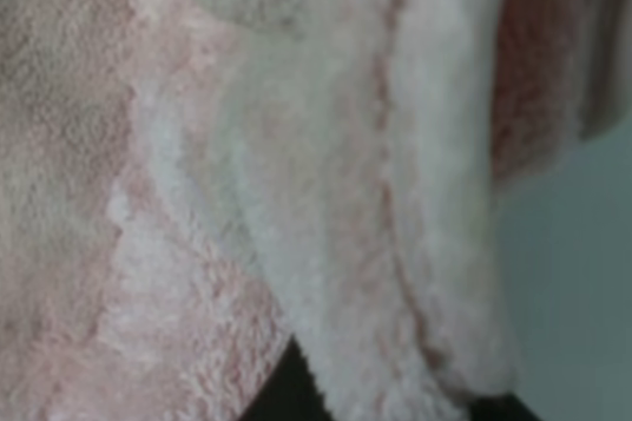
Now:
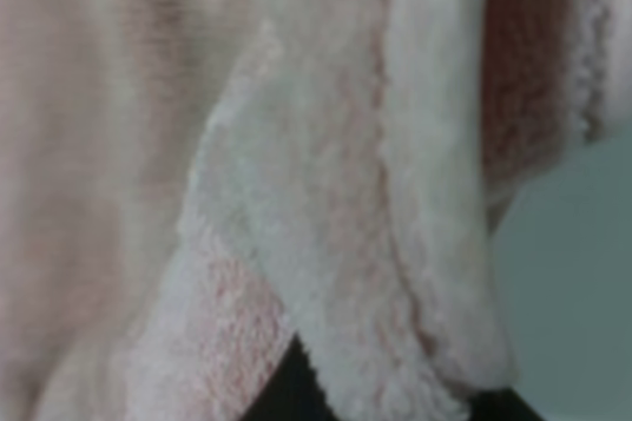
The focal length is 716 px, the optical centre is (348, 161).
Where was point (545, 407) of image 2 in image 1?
out of view
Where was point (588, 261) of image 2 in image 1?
out of view
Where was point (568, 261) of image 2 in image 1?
out of view
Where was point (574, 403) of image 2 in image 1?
out of view
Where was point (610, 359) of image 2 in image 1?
out of view
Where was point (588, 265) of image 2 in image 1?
out of view
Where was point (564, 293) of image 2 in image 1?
out of view
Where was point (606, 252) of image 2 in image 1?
out of view
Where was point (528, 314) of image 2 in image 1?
out of view
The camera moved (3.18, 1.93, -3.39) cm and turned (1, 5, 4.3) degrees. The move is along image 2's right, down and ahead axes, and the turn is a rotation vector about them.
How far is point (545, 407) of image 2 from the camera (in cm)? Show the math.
Same point in image 1: out of view, so can't triangulate
Depth ≈ 21.8 cm
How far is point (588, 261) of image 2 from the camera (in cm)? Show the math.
Same point in image 1: out of view, so can't triangulate
Depth ≈ 20.8 cm
